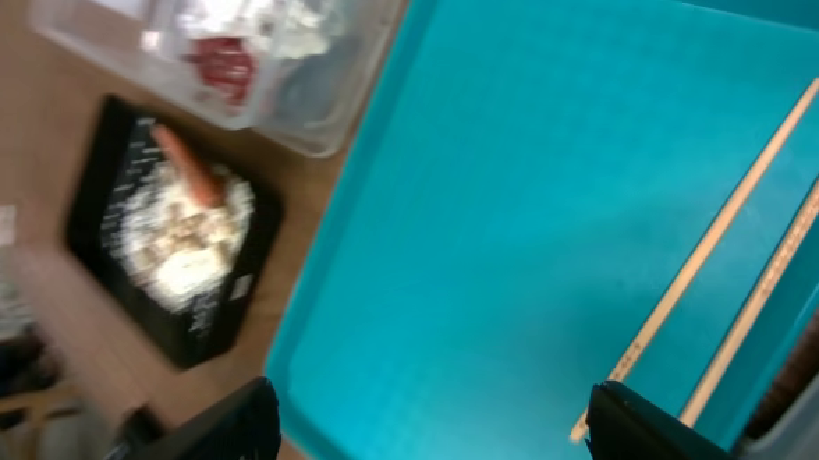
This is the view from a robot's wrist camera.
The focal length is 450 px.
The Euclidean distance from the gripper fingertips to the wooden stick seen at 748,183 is 24 centimetres.
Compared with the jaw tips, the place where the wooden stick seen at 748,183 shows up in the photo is higher.
